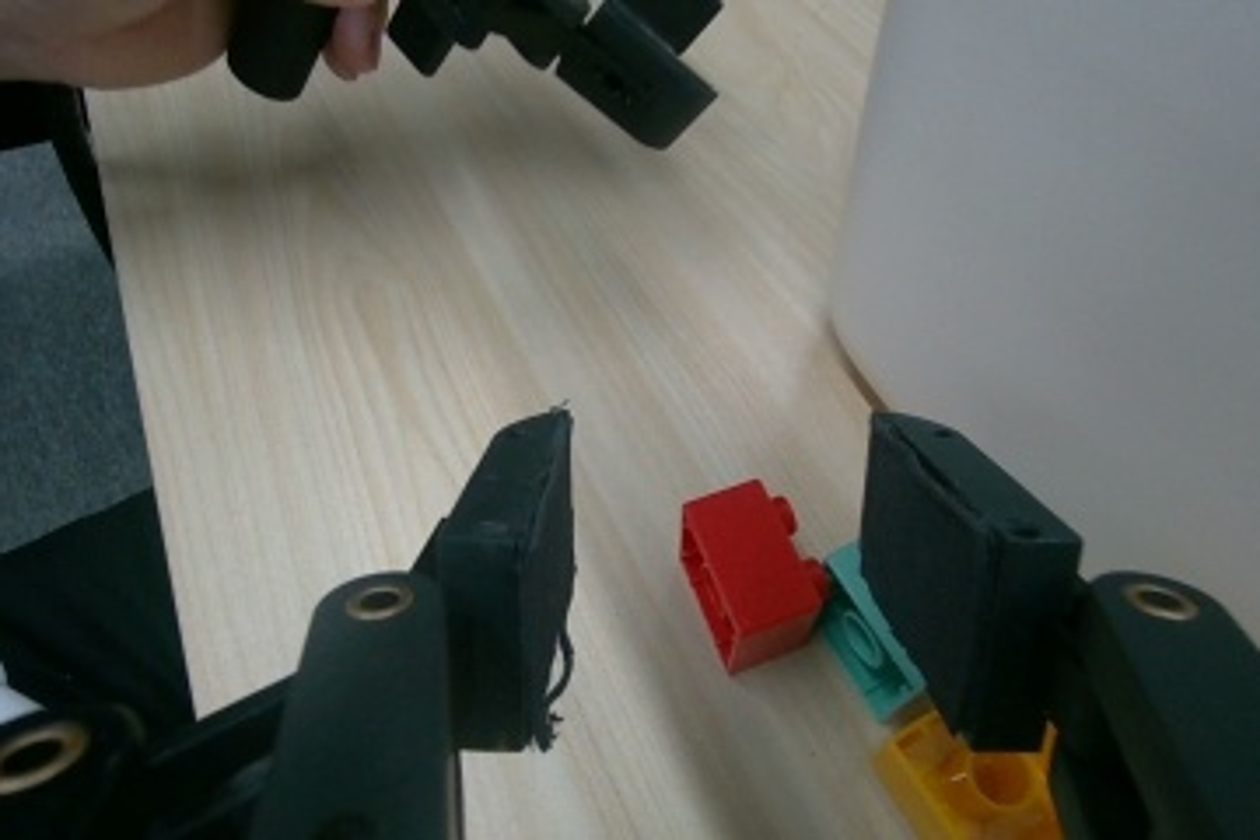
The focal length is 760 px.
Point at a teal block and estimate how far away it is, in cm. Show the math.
Location: (883, 673)
Edge pixels: (826, 563), (900, 710)
Size in pixels = sqrt((900 - 826)^2 + (710 - 563)^2) = 165 px
True size: about 3.4 cm
Depth = focal length * true size / size in pixels = 760 * 3.4 / 165 = 15.7 cm
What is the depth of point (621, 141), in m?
0.281
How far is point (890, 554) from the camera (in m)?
0.091
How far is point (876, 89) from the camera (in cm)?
15.6
